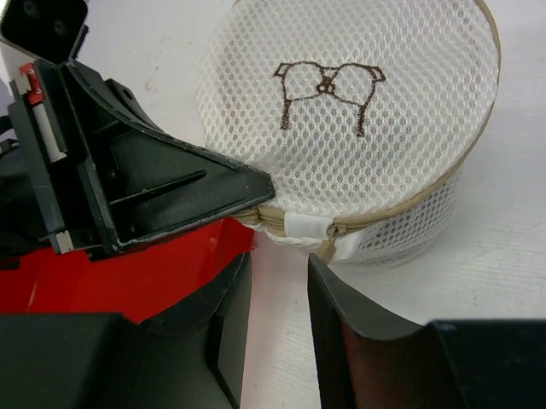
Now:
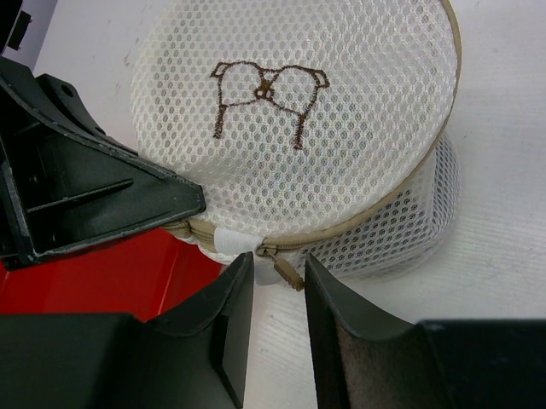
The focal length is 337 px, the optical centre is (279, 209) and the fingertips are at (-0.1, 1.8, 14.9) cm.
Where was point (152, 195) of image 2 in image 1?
[224, 185]
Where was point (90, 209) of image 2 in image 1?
[164, 200]
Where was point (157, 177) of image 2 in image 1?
[229, 167]
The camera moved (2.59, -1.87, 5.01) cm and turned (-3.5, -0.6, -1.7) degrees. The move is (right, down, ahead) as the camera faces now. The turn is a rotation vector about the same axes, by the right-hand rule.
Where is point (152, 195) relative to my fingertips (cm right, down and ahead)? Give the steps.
In image 1: (224, 185)
Lens distortion: small
Without the rotation = (224, 185) rotated by (3.5, 0.6, 1.7) degrees = (228, 163)
Shift in x = 228 - 152 = 76 px
Pixels from centre = 228 - 279 = -51 px
Depth = (focal length × move right - pixels from centre × move ahead) / shift = (337 × 2.59 - (-51) × 5.01) / 76 = (872.83 - (-255.51)) / 76 = 1128.34 / 76 = 14.8 cm
Right of the camera = (x - centre x) × depth / focal length = (152 - 279) × 14.8 / 337 = -5.6 cm
Down from the camera = (y - centre y) × depth / focal length = (195 - 209) × 14.8 / 337 = -0.6 cm
From the fingertips = (right, down, depth) - fingertips = (-5.6, -0.6, 14.8) - (-0.1, 1.8, 14.9) = (-5.5, -2.4, -0.1) cm
Would closing now pinch that exact spot? no
